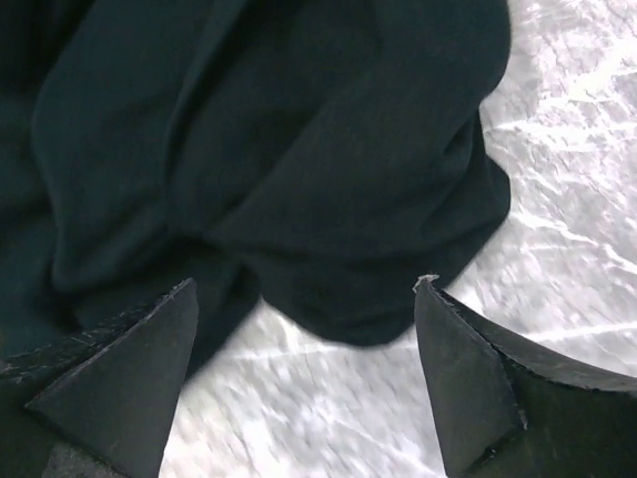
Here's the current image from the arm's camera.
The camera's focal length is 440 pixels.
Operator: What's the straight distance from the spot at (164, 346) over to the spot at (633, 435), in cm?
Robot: about 10.5 centimetres
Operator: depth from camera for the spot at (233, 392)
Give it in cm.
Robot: about 24.5 centimetres
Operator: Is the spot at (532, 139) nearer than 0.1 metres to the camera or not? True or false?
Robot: false
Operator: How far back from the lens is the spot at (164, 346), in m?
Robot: about 0.119 metres
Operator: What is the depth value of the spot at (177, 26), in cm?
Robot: about 17.5 centimetres
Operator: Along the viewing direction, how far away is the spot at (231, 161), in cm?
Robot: about 16.7 centimetres
